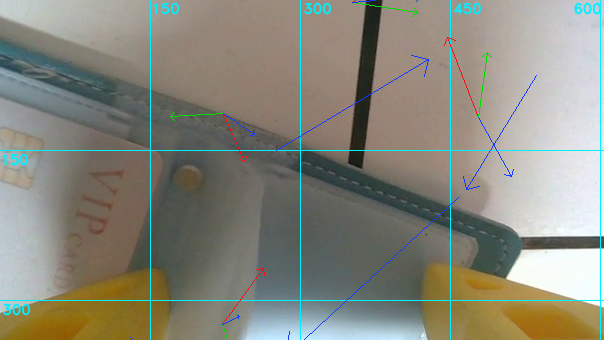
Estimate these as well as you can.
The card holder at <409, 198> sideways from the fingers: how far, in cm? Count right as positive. +2.7
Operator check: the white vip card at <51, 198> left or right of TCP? left
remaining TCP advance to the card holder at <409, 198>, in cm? 1.2
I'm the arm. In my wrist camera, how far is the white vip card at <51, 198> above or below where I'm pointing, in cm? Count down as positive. -2.3
